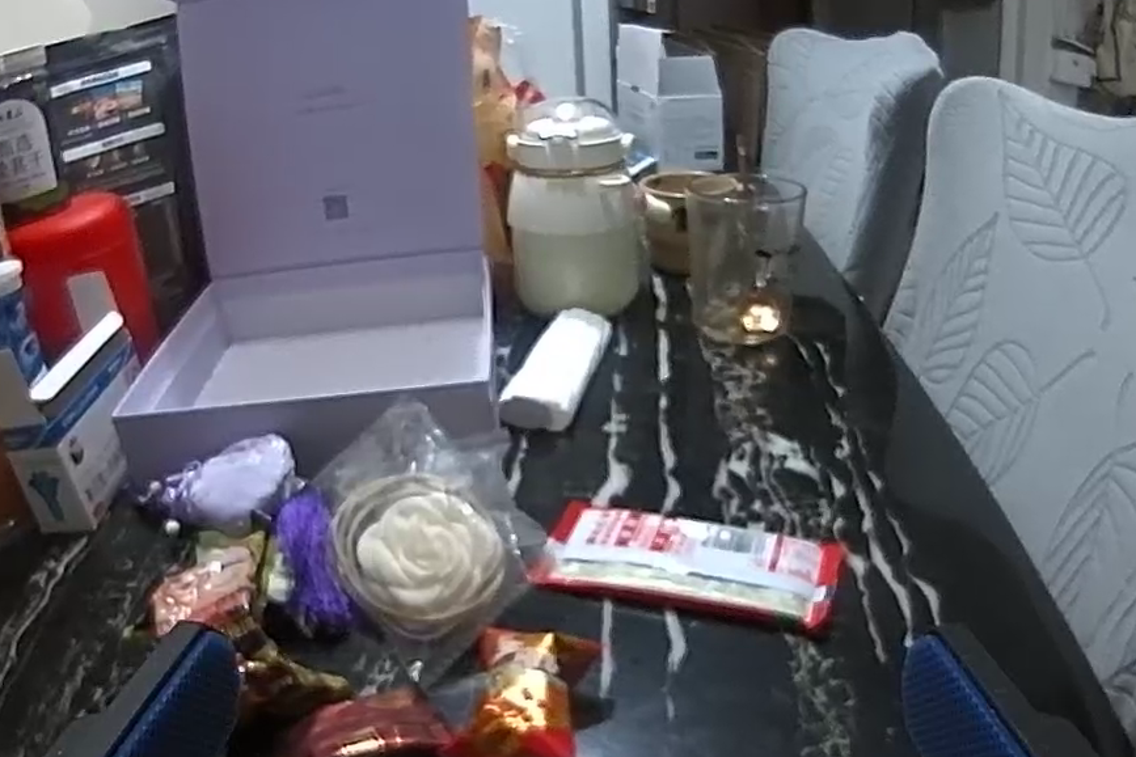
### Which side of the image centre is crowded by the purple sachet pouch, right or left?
Left.

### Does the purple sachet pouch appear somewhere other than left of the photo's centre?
No.

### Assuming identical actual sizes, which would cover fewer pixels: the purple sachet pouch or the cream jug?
The cream jug.

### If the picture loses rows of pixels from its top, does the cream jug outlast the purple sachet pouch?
No.

